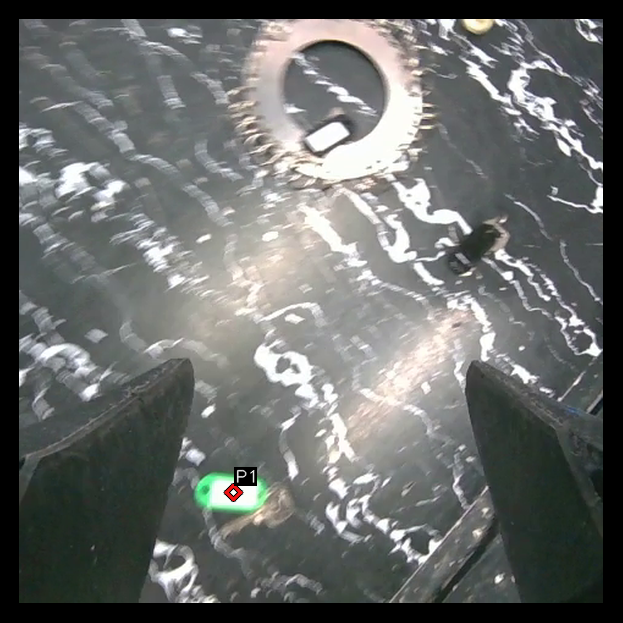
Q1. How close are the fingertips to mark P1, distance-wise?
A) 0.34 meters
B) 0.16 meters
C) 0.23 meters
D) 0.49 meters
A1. C) 0.23 meters

